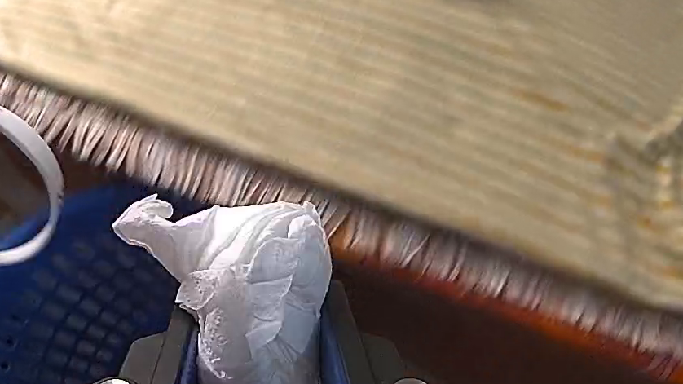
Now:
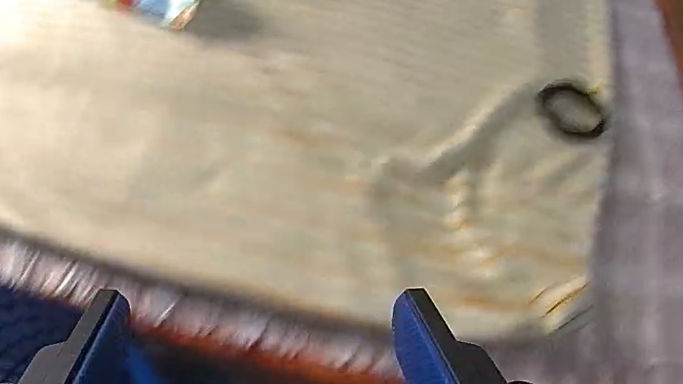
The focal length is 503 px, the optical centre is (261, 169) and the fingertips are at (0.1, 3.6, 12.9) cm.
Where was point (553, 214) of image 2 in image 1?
out of view
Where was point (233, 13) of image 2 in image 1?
out of view
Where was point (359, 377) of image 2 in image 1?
[587, 336]
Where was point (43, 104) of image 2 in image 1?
[266, 28]
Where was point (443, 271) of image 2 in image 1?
[657, 243]
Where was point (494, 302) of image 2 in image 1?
out of view
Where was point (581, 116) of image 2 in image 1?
out of view
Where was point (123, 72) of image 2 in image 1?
[359, 9]
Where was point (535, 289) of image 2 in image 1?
out of view
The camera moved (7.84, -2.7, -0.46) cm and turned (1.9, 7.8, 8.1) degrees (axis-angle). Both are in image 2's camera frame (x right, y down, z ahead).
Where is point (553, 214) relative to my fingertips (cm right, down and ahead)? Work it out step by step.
In image 1: out of view, so can't triangulate
Depth by eye ≈ 20.2 cm
Right of the camera ≈ 13.4 cm
Down from the camera ≈ 2.1 cm
Offset = (right, down, depth) - fingertips = (13.4, 2.1, 20.2) - (0.1, 3.6, 12.9) = (13.3, -1.5, 7.3) cm
Would closing now pinch that exact spot? no
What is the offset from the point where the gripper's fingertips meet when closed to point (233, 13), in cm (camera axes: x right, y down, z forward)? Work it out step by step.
In image 1: out of view, so can't triangulate
Depth by eye ≈ 27.1 cm
Right of the camera ≈ -1.5 cm
Down from the camera ≈ -8.7 cm
Offset = (right, down, depth) - fingertips = (-1.5, -8.7, 27.1) - (0.1, 3.6, 12.9) = (-1.6, -12.3, 14.2) cm
Would closing now pinch that exact spot? no
